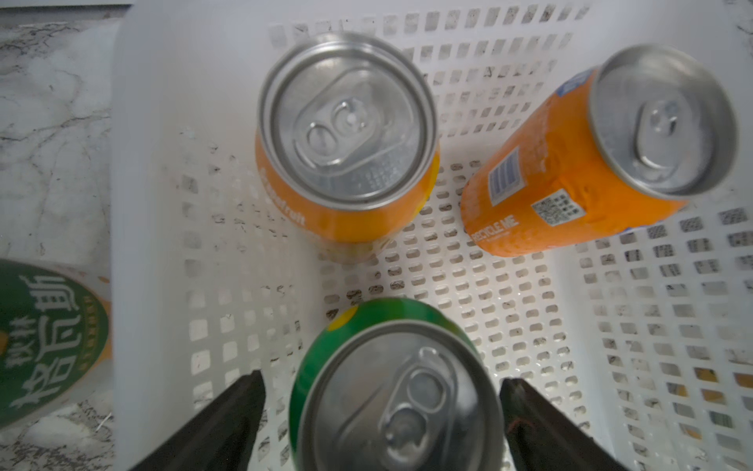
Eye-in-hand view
[INFO] fingertips to the plain orange can located at 346,143: Left by 0.4 in / up by 3.0 in / forward by 0.7 in.
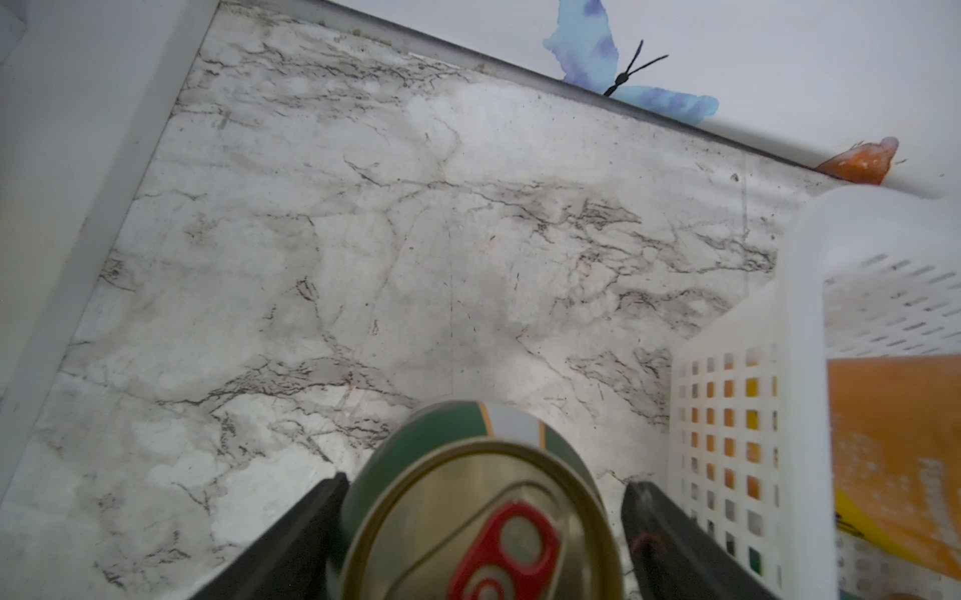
[INFO] fingertips to the basket located at 806,364: Right by 3.4 in / up by 1.4 in / forward by 0.4 in.
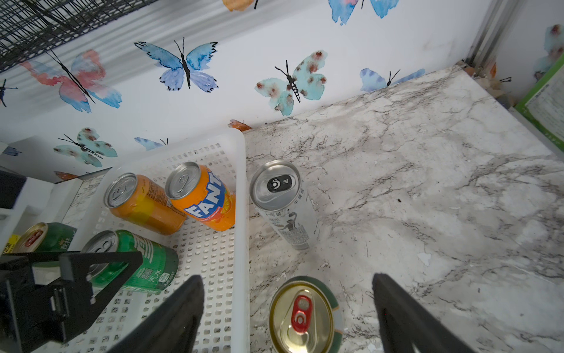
[INFO] fingertips to the gold-topped green can located at 301,314: Right by 0.6 in / down by 3.1 in / forward by 1.3 in.
